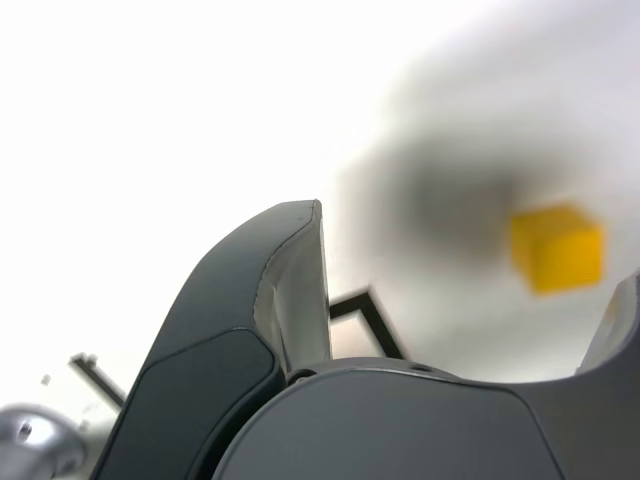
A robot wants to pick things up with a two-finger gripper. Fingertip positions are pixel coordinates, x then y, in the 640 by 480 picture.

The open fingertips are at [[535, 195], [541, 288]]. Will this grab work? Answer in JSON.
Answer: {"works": true}

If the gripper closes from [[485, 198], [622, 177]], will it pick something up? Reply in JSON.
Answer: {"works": false, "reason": "misses"}

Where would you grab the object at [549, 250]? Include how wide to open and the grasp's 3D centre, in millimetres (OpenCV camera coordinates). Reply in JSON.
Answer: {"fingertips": [[506, 275], [595, 208]], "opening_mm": 68, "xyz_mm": [155, 2, 259]}

